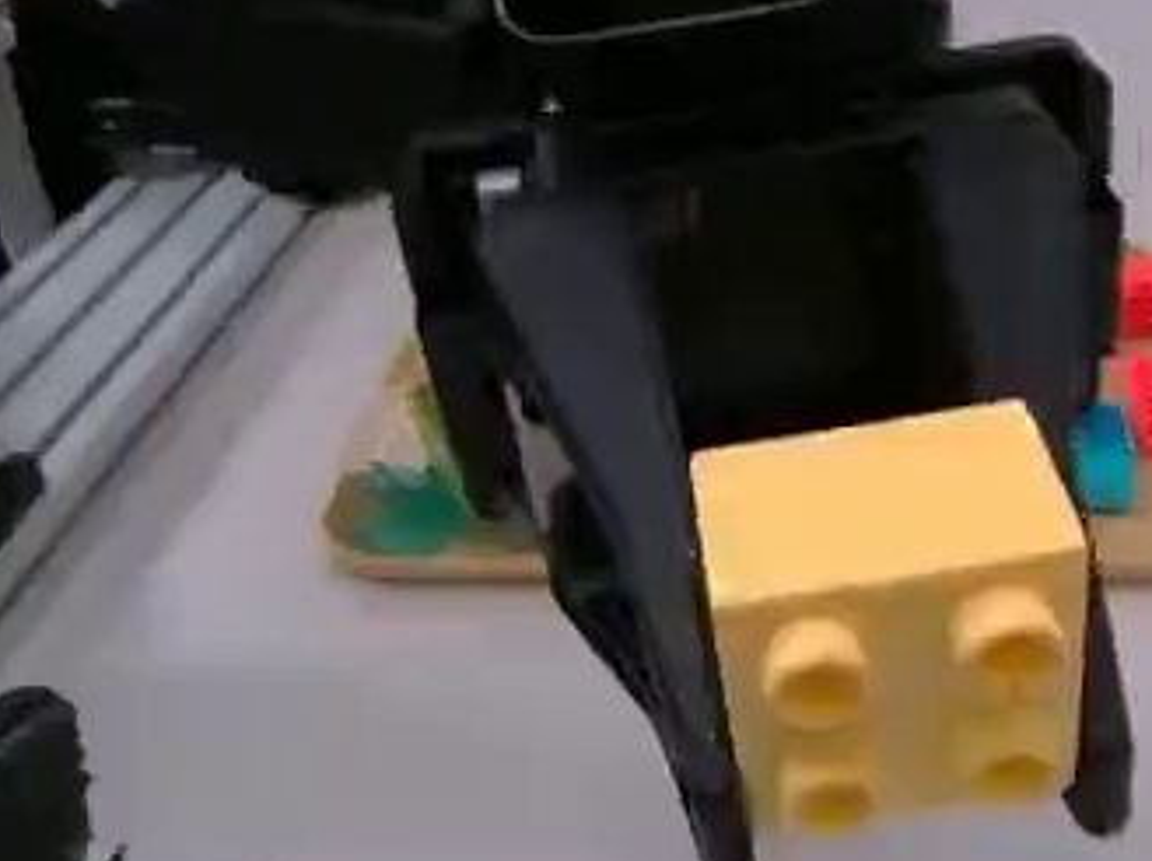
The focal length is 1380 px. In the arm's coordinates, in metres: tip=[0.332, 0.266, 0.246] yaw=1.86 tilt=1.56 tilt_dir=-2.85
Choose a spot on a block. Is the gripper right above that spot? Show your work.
Block: pixel (894, 568)
Spot straight below the gripper: below the image
Offset right in the image ≈ 0.016 m
Offset up in the image ≈ 0.021 m
Image right, in the arm's axes = (cos(yaw), sin(yaw)) = (cos(1.86), sin(1.86)) = (-0.285, 0.958)
Image up, in the arm's axes = (-sin(yaw), cos(yaw)) = (-0.958, -0.285)
Move = offset right * image right + offset up * image up = 0.016 * (-0.285, 0.958) + 0.021 * (-0.958, -0.285) = (-0.025, 0.009) m
New position = tip + move = (0.332, 0.266) + (-0.025, 0.009) = (0.307, 0.275) m
Length of the move = sqrt((-0.025)^2 + 0.009^2) = 0.027 m
Lined up (within 0.02 m)? 0.027 >= 0.02, so no
